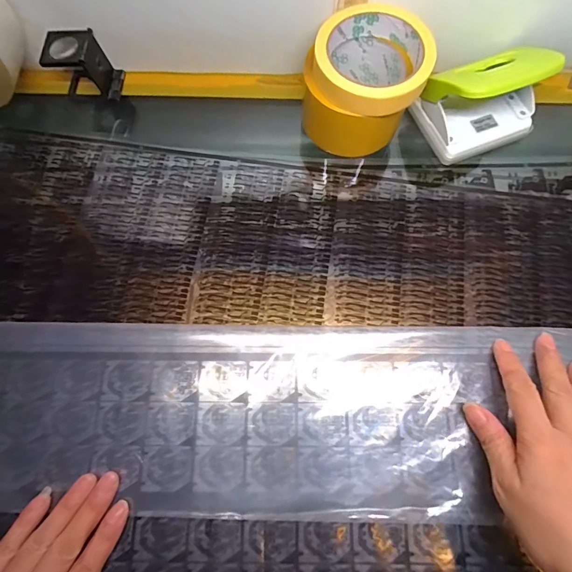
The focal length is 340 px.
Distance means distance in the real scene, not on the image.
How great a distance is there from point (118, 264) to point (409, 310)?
25.9 centimetres

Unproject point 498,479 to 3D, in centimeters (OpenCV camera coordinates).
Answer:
(13.9, 12.7, 22.5)

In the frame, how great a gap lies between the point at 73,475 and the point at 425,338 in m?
0.296

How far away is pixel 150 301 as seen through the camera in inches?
11.70

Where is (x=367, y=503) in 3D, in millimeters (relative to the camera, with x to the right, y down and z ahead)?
(60, 159, 252)

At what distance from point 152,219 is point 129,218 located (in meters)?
0.022

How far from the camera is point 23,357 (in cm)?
28.6

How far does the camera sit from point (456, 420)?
0.880 ft

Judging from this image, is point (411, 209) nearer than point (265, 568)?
No

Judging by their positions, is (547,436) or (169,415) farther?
(169,415)

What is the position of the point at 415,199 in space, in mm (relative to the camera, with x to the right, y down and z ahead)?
(123, -81, 326)

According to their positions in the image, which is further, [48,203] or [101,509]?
[48,203]

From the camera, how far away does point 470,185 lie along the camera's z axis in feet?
1.086

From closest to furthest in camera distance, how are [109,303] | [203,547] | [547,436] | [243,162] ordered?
[547,436] < [203,547] < [109,303] < [243,162]

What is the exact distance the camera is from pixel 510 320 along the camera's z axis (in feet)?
0.957

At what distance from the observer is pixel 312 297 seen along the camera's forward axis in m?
0.299

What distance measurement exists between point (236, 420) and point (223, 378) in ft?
0.112

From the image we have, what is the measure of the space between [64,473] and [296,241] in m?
0.261

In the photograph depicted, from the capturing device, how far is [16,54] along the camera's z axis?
324mm

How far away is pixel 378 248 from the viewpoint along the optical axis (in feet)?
1.020

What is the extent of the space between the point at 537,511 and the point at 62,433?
32.8 cm

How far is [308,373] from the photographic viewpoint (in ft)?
0.915

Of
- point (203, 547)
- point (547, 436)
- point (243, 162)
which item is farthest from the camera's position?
point (243, 162)
